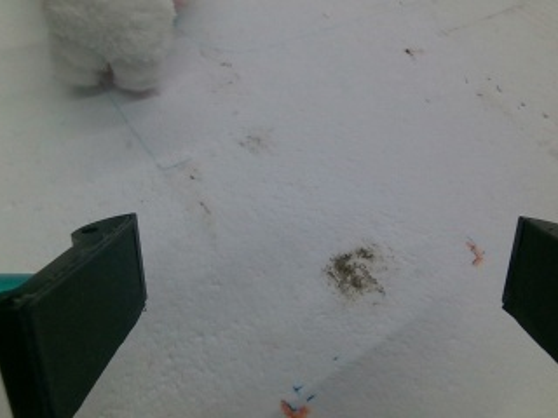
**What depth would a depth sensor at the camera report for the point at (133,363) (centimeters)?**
11.9 cm

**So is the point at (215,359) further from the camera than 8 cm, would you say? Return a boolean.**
True

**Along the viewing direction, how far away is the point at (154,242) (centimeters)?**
14.2 cm

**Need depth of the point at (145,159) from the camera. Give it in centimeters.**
16.2 cm

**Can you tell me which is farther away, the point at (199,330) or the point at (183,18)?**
The point at (183,18)

